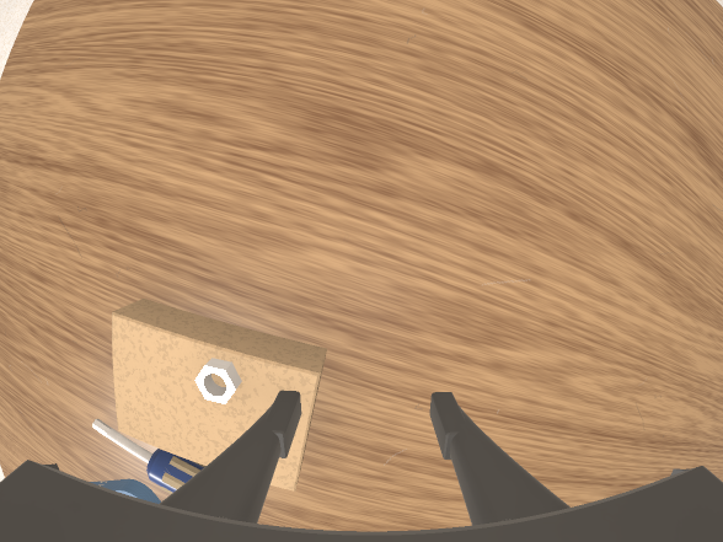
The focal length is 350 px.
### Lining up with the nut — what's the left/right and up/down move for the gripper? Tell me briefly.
Shift 52 mm to the left and 5 mm up.

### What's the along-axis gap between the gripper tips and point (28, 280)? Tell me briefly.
25 mm from the fingertips.

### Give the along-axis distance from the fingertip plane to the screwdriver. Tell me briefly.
Estimated 11 mm.

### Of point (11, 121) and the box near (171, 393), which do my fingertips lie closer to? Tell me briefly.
Pretty sure it's the box.

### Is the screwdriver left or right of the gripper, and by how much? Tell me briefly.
For the screwdriver: 95 mm to the left.

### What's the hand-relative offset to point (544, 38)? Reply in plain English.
75 mm to the right, 141 mm up and 25 mm forward in the hand's frame.

